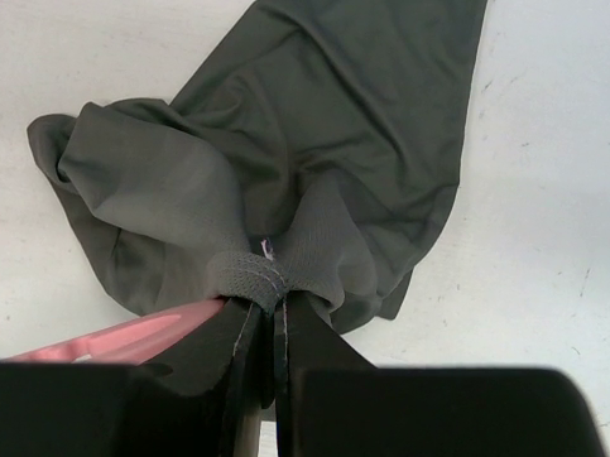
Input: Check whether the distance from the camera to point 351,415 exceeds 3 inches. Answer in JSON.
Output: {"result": false}
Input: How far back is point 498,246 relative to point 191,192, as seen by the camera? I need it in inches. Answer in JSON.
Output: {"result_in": 2.7}
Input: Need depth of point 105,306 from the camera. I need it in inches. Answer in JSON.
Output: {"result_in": 15.7}
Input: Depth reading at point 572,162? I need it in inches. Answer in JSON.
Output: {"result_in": 16.8}
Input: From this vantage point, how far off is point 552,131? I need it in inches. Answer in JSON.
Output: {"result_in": 16.8}
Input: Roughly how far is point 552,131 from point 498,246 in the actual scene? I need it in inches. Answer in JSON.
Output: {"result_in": 4.4}
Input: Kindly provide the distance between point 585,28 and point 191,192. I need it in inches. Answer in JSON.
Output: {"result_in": 14.6}
